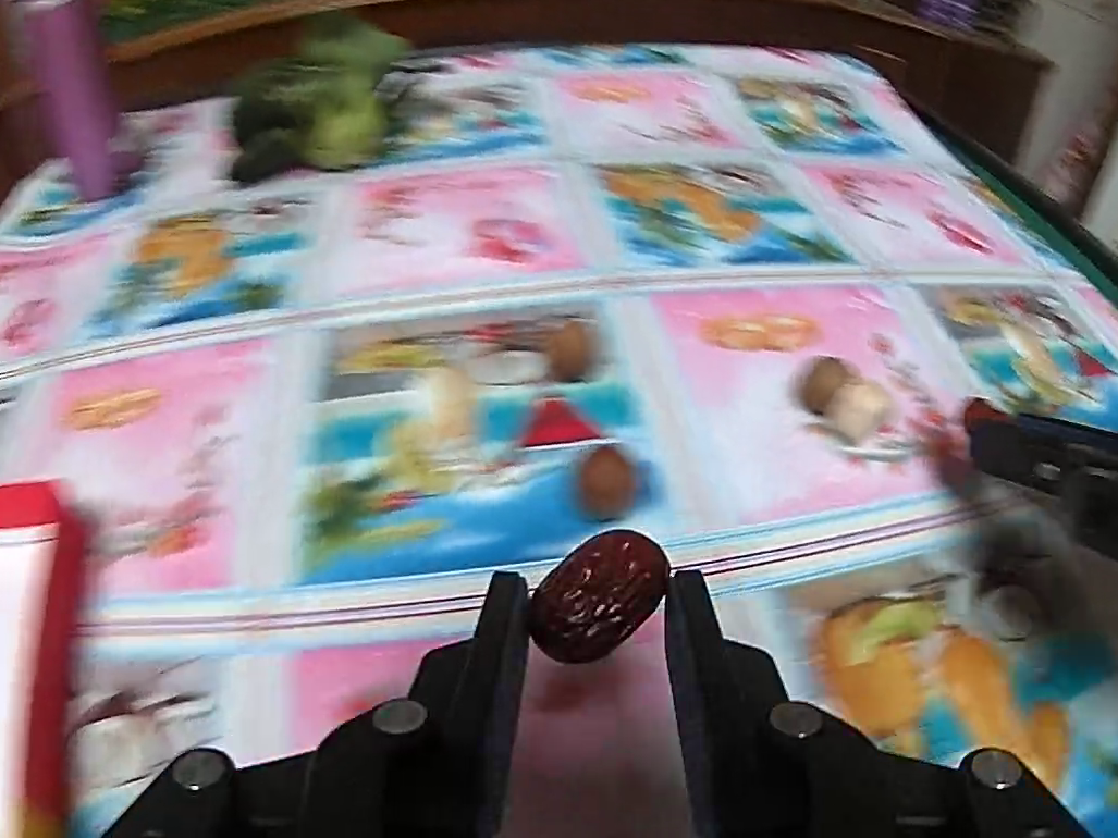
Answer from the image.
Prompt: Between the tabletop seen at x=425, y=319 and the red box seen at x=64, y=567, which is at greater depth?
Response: tabletop

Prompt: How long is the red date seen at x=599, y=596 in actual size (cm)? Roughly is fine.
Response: 3

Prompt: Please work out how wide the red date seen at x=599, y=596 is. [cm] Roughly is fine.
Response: 2

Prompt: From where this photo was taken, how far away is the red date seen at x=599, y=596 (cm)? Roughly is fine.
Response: 11

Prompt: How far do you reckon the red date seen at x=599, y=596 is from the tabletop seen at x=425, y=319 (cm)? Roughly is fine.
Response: 20

